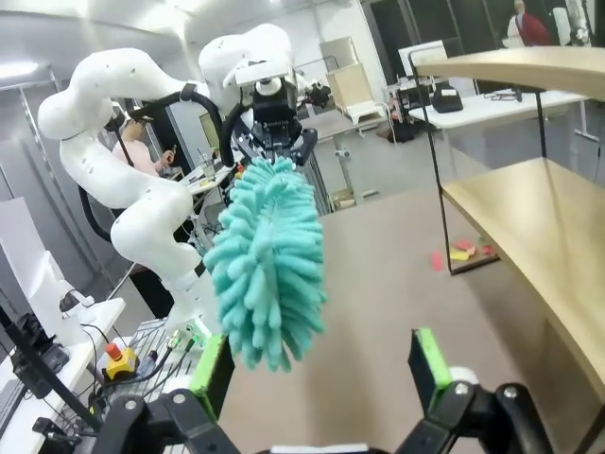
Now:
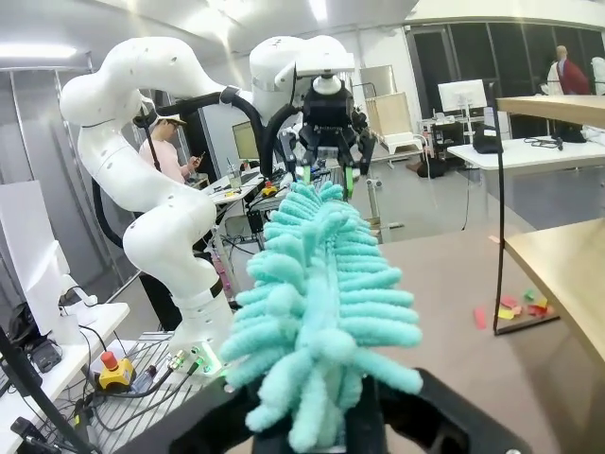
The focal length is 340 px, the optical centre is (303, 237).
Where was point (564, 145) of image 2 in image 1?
[524, 96]
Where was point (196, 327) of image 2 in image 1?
[187, 306]
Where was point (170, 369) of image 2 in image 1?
[169, 348]
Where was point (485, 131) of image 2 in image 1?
[443, 92]
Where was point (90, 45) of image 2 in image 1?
[50, 58]
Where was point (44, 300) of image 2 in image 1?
[47, 305]
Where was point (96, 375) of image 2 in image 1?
[103, 369]
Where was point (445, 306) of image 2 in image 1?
[406, 255]
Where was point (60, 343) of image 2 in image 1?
[65, 345]
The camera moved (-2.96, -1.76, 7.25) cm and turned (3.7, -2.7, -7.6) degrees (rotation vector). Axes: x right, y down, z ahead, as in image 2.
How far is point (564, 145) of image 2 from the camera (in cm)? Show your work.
In image 1: (524, 96)
Lens distortion: too large to triangulate
Depth by eye ~ 150.3 cm
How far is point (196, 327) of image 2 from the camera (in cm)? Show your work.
In image 1: (187, 306)
Lens distortion: too large to triangulate
Depth by eye ~ 69.3 cm
